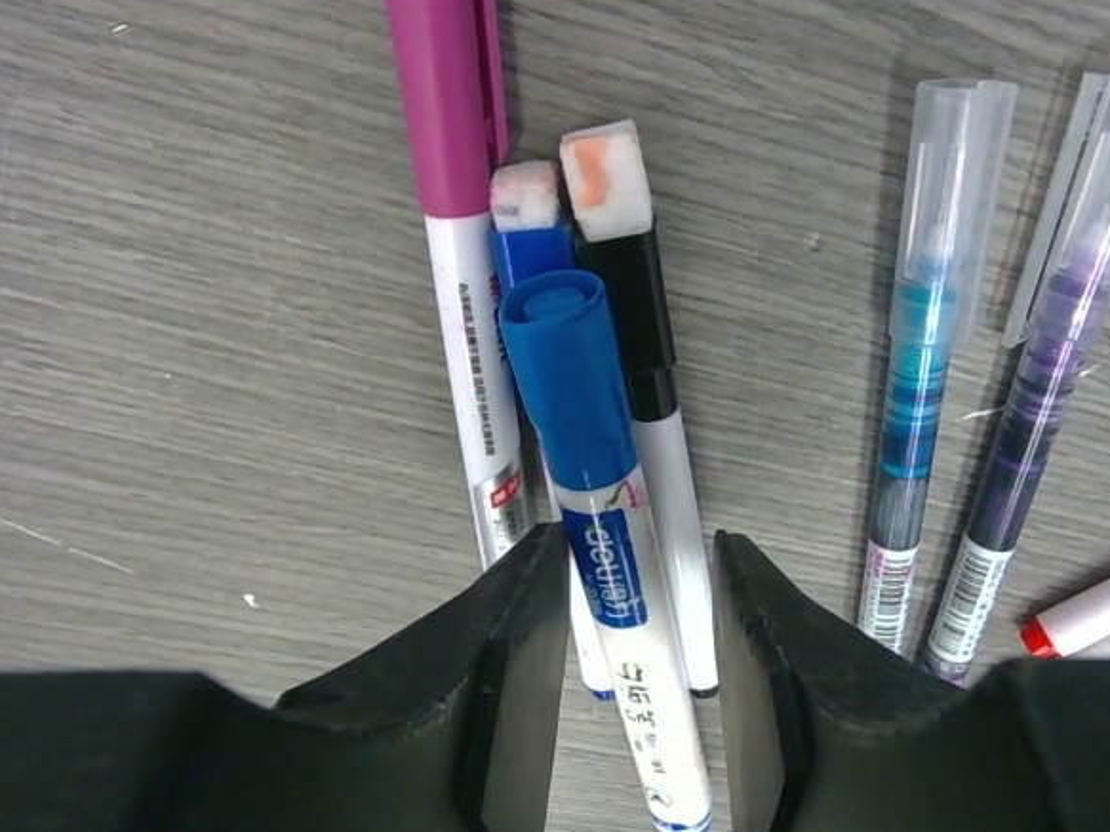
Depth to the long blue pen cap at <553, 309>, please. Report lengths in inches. Approx. 4.5in
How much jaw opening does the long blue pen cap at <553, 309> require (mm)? Approx. 15mm
